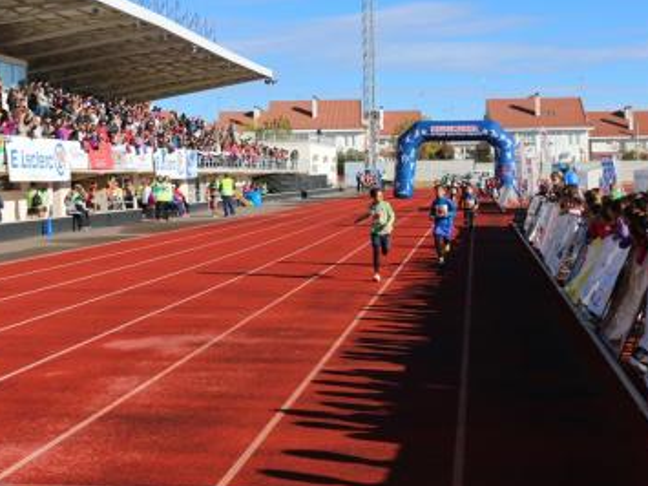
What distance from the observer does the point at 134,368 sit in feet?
31.7

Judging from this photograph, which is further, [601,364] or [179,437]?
[601,364]

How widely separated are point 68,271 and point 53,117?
18.1 meters

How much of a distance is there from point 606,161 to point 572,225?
7.63 m

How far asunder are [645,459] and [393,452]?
1.67 metres

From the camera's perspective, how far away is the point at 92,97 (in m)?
47.3

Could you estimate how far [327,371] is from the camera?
933 centimetres

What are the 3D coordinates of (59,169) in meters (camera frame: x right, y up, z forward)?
(-9.05, 2.53, 32.52)

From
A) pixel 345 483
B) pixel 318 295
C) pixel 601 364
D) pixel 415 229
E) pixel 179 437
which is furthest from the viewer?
pixel 415 229

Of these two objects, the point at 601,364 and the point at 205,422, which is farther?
the point at 601,364

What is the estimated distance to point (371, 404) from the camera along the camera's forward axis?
26.4ft

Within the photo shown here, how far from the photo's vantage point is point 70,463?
21.5 ft

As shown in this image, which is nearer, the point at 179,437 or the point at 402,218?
the point at 179,437

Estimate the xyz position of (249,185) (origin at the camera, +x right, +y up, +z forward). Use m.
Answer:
(-4.54, 3.49, 57.78)

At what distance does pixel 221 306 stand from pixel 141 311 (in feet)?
3.85

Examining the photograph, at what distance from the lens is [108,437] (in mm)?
7142

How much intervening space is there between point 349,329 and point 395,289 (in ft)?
13.2

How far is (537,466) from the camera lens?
20.8 feet

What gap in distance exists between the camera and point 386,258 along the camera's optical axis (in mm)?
20823

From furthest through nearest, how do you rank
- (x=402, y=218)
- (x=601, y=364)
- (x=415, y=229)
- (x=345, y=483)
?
(x=402, y=218), (x=415, y=229), (x=601, y=364), (x=345, y=483)

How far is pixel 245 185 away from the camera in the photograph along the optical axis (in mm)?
57842

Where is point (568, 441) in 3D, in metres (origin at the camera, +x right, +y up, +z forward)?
(1.74, -1.41, 6.87)

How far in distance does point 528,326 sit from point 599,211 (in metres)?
2.14
